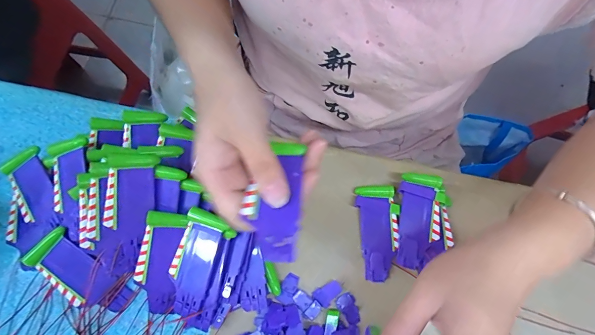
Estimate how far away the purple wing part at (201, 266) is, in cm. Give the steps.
Opposite edges: (216, 215), (174, 312)
True size ≈ 8.9 cm
Apparent size = sqrt((216 - 174)^2 + (312 - 215)^2) = 106 px
Focal length ≈ 310 px
Depth = focal length * true size / apparent size = 310 * 8.9 / 106 = 26.0 cm
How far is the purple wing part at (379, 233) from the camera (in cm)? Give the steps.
Opposite edges: (369, 185), (383, 281)
True size ≈ 9.5 cm
Apparent size = sqrt((383 - 369)^2 + (281 - 185)^2) = 97 px
Depth = focal length * true size / apparent size = 310 * 9.5 / 97 = 30.4 cm
